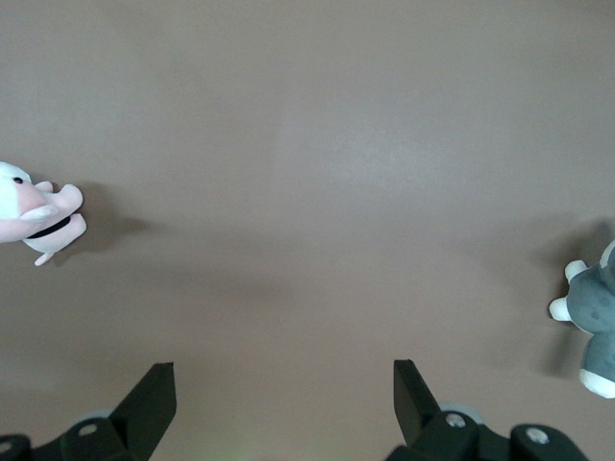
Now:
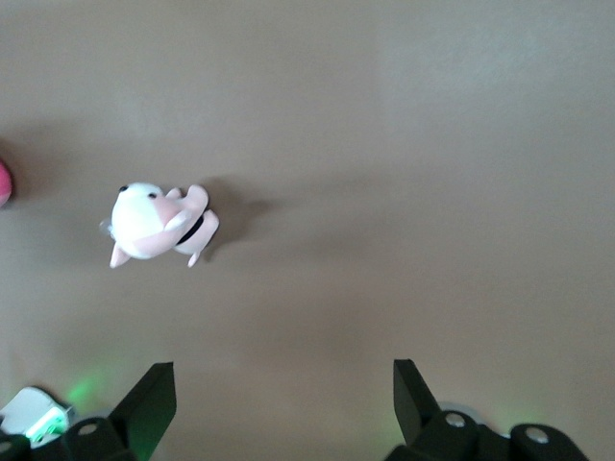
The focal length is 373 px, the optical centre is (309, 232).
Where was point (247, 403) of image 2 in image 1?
[50, 434]
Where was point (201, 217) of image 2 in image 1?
[67, 218]
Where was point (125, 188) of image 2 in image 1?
out of view
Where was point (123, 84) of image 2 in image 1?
[25, 63]
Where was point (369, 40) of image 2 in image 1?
[275, 114]
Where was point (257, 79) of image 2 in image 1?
[168, 109]
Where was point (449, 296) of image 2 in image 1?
[289, 350]
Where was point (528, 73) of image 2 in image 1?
[387, 182]
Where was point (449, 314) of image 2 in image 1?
[285, 367]
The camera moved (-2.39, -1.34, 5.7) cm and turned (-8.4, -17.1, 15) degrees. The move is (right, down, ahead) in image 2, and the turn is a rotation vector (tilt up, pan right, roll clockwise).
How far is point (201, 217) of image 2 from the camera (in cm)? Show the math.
In image 1: (67, 218)
Lens distortion: small
Corrected for the turn = (67, 218) rotated by (8.4, 17.1, -15) degrees = (199, 211)
Shift in y = 211 - 217 = -6 px, too small to triangulate
Depth by eye: about 65.5 cm
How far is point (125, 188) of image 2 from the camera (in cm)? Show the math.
In image 1: out of view, so can't triangulate
Depth by eye: about 55.6 cm
